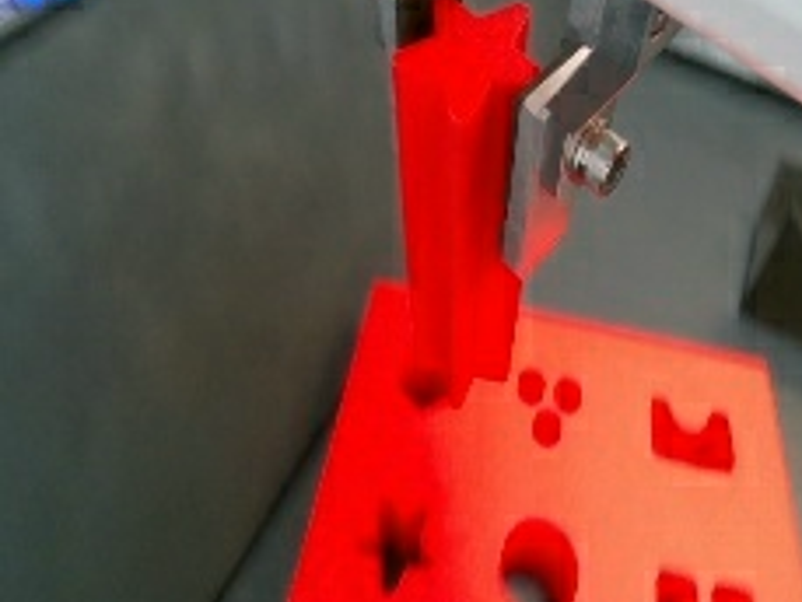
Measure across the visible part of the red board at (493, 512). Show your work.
Actual size ~ 22.9 cm
Edge pixels: (316, 512), (789, 512)
Size in the image = 789 - 316 = 473 px
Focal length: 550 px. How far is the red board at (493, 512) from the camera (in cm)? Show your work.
Distance from the camera = focal length * actual size / size in the image = 550 * 22.9 / 473 = 26.6 cm
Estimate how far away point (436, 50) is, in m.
0.12
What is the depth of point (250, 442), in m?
0.30
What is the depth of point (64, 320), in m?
0.25
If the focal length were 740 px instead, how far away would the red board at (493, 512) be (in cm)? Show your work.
Distance from the camera = focal length * actual size / size in the image = 740 * 22.9 / 473 = 35.8 cm
